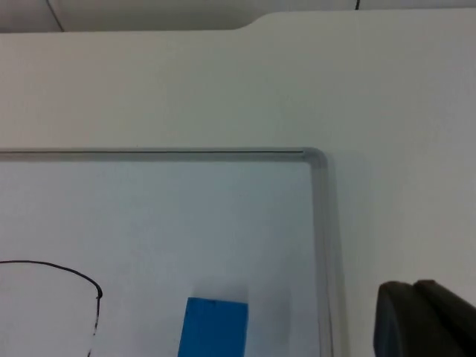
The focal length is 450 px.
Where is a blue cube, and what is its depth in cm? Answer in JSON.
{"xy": [213, 331], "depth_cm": 35.3}
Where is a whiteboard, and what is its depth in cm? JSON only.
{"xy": [166, 232], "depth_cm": 45.1}
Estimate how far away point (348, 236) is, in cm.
43.8
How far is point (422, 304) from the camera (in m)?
0.102
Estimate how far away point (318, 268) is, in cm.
42.3
